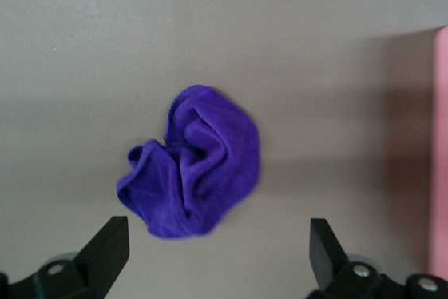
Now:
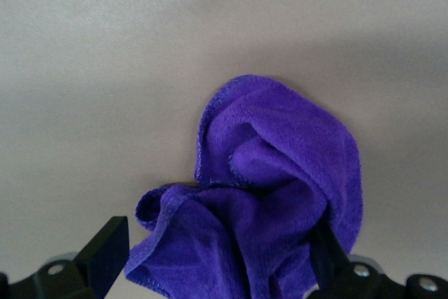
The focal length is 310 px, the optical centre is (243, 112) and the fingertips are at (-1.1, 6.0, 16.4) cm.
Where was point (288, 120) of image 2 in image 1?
[214, 108]
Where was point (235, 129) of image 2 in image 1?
[188, 112]
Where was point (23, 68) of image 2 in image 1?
[73, 68]
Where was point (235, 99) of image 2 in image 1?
[190, 96]
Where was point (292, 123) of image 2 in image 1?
[216, 110]
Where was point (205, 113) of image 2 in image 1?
[173, 103]
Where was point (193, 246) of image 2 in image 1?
[158, 177]
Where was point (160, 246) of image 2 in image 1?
[138, 176]
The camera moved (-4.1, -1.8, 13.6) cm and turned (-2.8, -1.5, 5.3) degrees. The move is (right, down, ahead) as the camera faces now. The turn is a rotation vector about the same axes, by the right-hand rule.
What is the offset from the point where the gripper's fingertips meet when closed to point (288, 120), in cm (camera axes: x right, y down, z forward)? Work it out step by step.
In image 1: (214, 108)
Lens distortion: small
Corrected for the turn = (214, 108) rotated by (2.8, 1.5, -5.3) degrees = (221, 95)
Disparity in x = 221 - 288 = -67 px
Pixels from centre = 221 - 243 = -22 px
Depth = (focal length * move right - pixels from centre * move ahead) / disparity = (310 * (-4.1) - (-22) * 13.6) / (-67) = (-1271 - (-299.2)) / (-67) = -971.8 / (-67) = 14.5 cm
Right of the camera = (x - centre x) * depth / focal length = (288 - 243) * 14.5 / 310 = 2.1 cm
Down from the camera = (y - centre y) * depth / focal length = (120 - 112) * 14.5 / 310 = 0.4 cm
Offset = (right, down, depth) - fingertips = (2.1, 0.4, 14.5) - (-1.1, 6.0, 16.4) = (3.2, -5.6, -1.9) cm
Would closing now pinch that exact spot? no
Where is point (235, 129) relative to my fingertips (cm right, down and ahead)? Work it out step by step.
In image 1: (188, 112)
Lens distortion: small
Corrected for the turn = (188, 112) rotated by (2.8, 1.5, -5.3) degrees = (196, 102)
Disparity in x = 196 - 235 = -39 px
Pixels from centre = 196 - 243 = -47 px
Depth = (focal length * move right - pixels from centre * move ahead) / disparity = (310 * (-4.1) - (-47) * 13.6) / (-39) = (-1271 - (-639.2)) / (-39) = -631.8 / (-39) = 16.2 cm
Right of the camera = (x - centre x) * depth / focal length = (235 - 243) * 16.2 / 310 = -0.4 cm
Down from the camera = (y - centre y) * depth / focal length = (129 - 112) * 16.2 / 310 = 0.9 cm
Offset = (right, down, depth) - fingertips = (-0.4, 0.9, 16.2) - (-1.1, 6.0, 16.4) = (0.7, -5.1, -0.2) cm
Would closing now pinch that exact spot? no
